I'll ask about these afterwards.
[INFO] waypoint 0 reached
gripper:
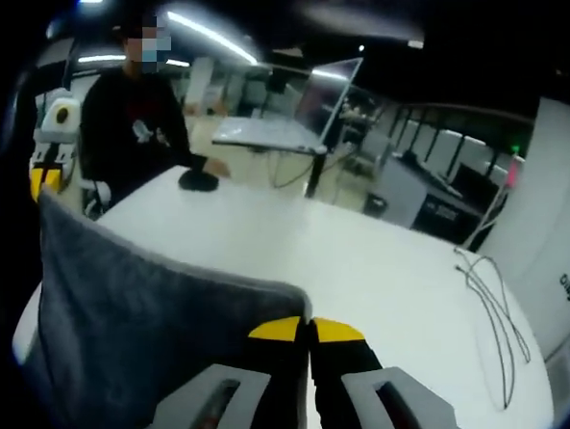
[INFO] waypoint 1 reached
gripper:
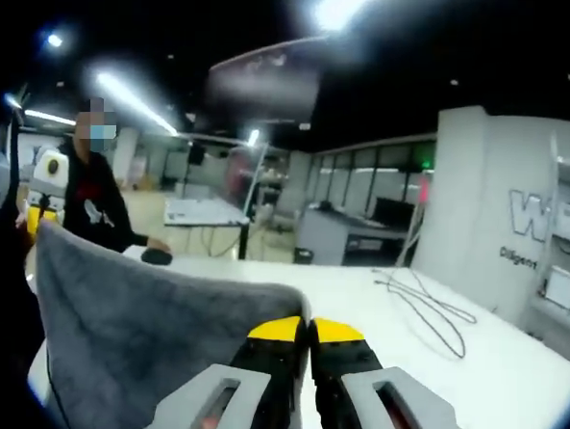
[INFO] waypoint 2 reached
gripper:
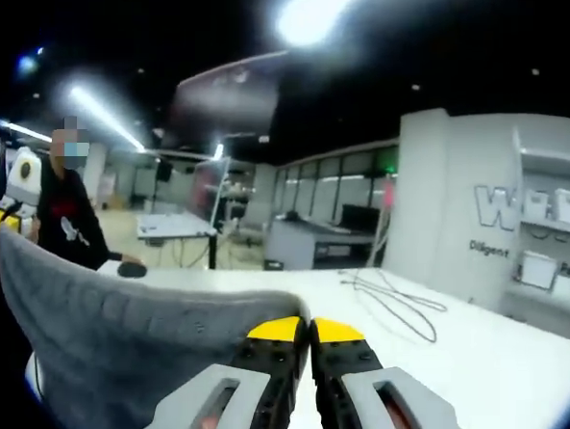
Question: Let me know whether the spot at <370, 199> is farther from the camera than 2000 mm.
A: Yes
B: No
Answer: A

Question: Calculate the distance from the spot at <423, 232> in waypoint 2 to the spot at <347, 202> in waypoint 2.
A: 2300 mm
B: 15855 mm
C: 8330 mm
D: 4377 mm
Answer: A

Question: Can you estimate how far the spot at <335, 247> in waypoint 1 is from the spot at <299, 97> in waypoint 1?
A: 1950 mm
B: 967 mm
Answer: A

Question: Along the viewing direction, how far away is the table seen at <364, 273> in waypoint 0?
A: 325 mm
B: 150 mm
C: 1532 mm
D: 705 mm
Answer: A

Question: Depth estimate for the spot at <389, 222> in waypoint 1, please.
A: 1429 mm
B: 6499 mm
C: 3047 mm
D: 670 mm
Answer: C

